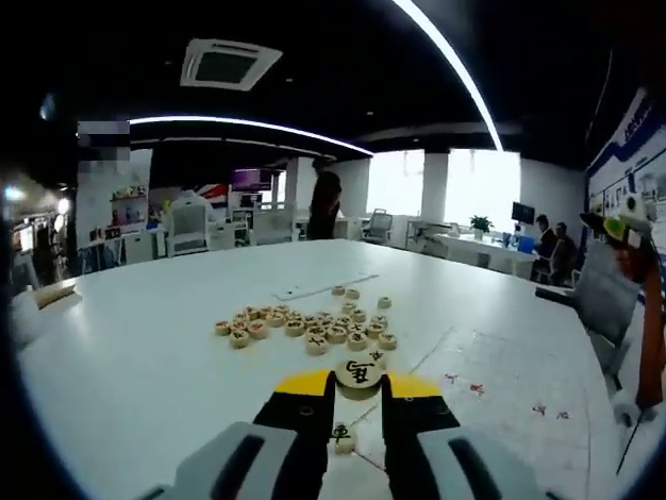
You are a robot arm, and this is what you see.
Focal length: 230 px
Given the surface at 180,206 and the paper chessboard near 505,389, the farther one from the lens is the surface at 180,206.
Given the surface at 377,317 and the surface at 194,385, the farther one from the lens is the surface at 377,317.
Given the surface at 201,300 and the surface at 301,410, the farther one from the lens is the surface at 201,300.
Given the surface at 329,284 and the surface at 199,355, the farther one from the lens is the surface at 329,284.
